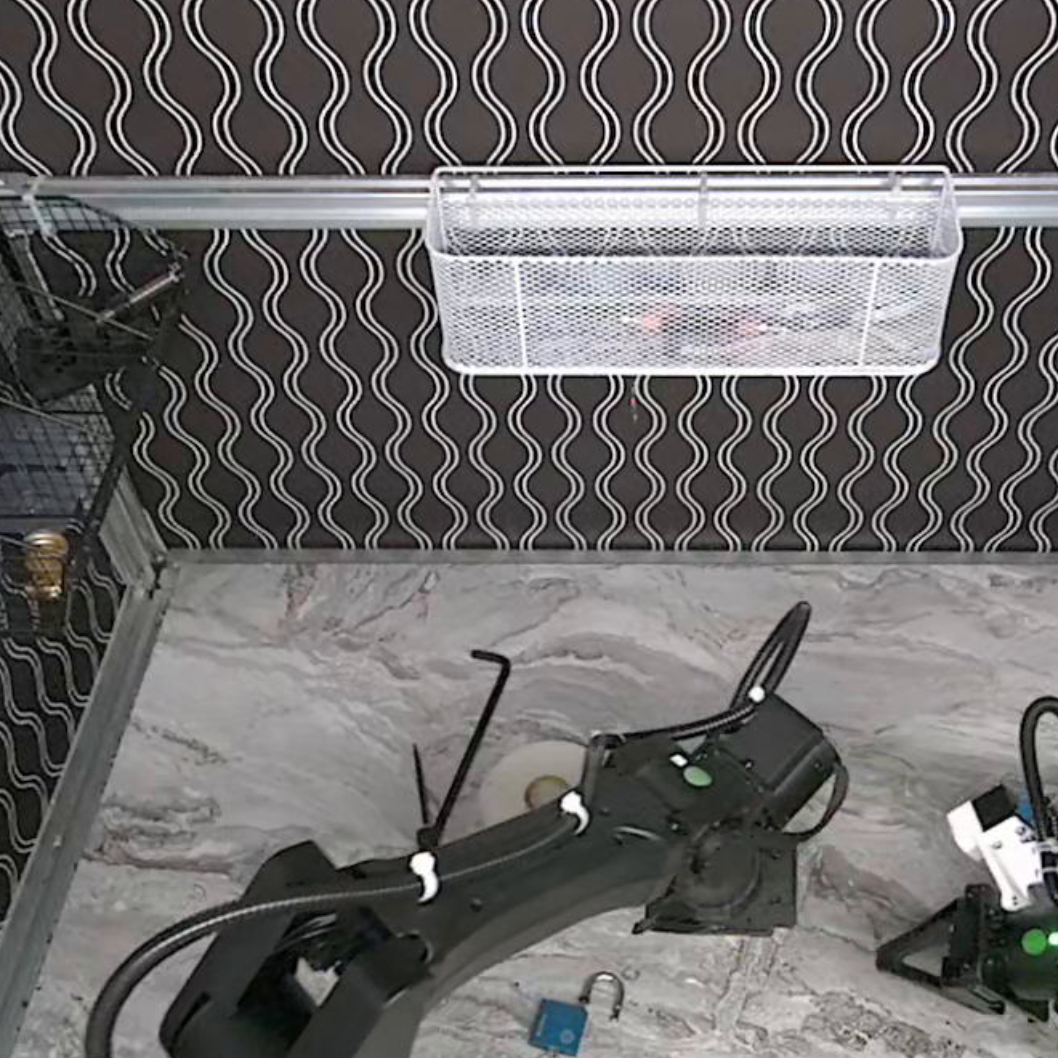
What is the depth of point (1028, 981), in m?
0.734
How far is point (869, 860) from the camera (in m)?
1.008
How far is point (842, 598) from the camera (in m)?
1.197
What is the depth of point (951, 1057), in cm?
90.0
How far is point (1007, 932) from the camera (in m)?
0.744
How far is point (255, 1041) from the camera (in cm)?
50.2
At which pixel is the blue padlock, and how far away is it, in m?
(557, 1025), 0.909 m
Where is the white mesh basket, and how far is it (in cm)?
(795, 286), 95.8 cm
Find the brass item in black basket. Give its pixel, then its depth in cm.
(40, 547), 82.4 cm
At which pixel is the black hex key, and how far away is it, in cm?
(486, 714), 109.8 cm
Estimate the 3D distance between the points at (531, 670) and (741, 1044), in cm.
40.5
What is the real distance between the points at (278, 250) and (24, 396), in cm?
24.0
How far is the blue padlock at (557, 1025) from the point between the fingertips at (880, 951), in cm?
25.5
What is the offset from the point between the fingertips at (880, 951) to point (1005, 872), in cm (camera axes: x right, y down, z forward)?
7.1, -6.3, -5.4
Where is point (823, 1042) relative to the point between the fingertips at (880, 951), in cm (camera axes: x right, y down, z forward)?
-2.9, 8.7, 7.9
